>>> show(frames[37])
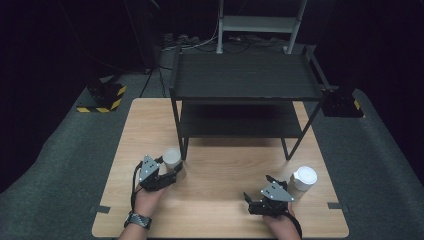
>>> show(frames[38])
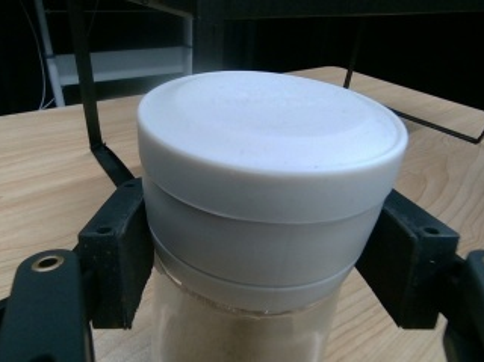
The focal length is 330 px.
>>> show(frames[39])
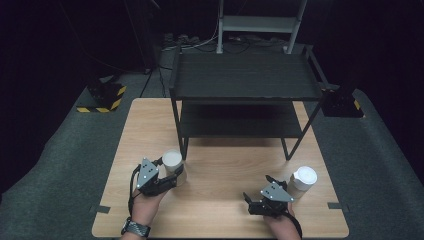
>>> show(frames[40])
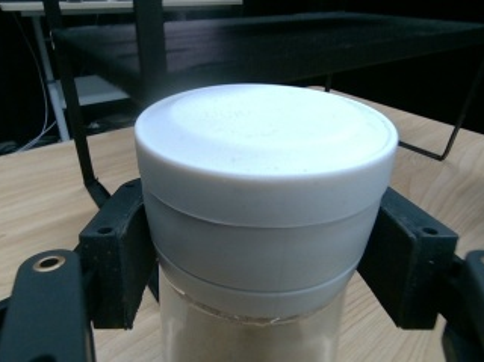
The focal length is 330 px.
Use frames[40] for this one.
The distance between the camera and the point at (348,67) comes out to 0.20 meters.
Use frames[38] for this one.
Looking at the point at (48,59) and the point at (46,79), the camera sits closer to the point at (48,59).
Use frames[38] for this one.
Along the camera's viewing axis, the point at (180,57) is 1.54 meters out.
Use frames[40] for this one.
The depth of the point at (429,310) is 0.08 meters.
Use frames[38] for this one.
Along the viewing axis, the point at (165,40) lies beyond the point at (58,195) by 1.31 meters.
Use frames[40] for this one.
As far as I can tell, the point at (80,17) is 1.15 meters from the camera.
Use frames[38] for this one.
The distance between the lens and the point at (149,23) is 1.45 meters.
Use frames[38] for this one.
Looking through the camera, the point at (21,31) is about 1.41 meters away.
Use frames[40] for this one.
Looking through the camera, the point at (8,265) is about 0.22 meters away.
